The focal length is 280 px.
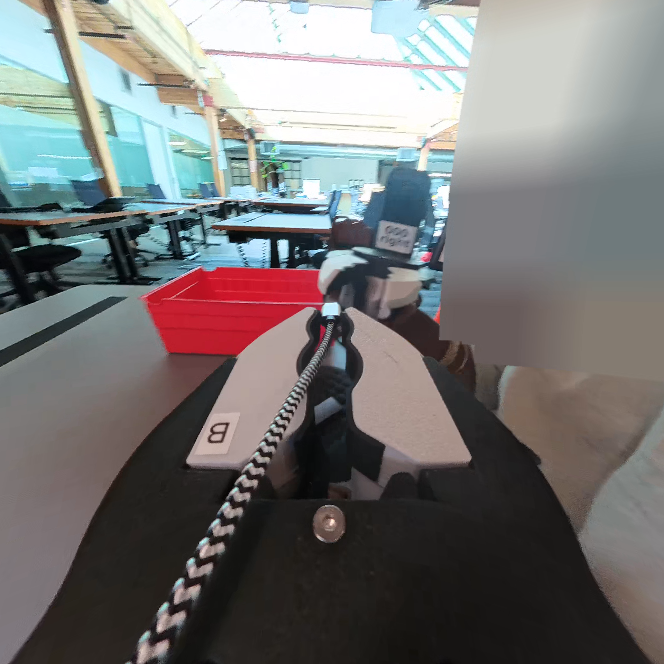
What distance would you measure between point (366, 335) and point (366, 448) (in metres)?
0.050

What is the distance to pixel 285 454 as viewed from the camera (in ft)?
0.244

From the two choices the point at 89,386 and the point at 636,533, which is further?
the point at 89,386

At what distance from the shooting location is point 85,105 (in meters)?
3.399

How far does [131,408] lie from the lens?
0.350 metres

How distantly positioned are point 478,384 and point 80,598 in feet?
1.331

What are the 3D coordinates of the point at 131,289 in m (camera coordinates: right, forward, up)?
(-0.557, 0.775, 0.119)

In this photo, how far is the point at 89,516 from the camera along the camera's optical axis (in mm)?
234

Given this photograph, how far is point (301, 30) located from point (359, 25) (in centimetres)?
86.7

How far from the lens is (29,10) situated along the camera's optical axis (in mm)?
3949

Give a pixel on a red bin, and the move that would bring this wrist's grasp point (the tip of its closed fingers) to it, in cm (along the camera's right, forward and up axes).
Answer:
(233, 312), offset (-14.9, 27.0, 2.5)

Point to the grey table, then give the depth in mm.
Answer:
(72, 395), 369 mm

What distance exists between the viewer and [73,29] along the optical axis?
3.159 meters

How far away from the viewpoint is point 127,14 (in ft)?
13.004

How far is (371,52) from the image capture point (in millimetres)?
4654

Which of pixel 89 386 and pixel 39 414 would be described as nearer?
pixel 39 414

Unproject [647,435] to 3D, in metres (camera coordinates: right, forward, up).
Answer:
(0.196, 0.173, -0.064)

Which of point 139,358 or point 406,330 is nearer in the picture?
point 406,330

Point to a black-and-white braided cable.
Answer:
(287, 413)

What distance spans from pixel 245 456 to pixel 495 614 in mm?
53
